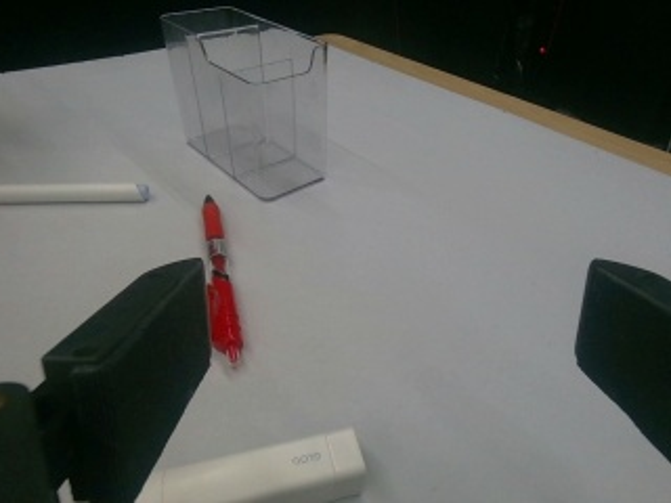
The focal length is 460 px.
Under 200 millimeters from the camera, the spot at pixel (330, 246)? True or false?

False

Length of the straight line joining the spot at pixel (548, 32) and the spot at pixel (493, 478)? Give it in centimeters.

approx 223.1 centimeters

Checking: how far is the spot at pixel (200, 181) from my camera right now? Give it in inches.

Close to 13.9 inches.

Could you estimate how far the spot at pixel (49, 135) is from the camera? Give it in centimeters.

40.5 centimeters from the camera.

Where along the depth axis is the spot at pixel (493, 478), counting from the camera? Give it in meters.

That's 0.183 meters.

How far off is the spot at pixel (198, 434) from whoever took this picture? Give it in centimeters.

I'd estimate 19.3 centimeters.

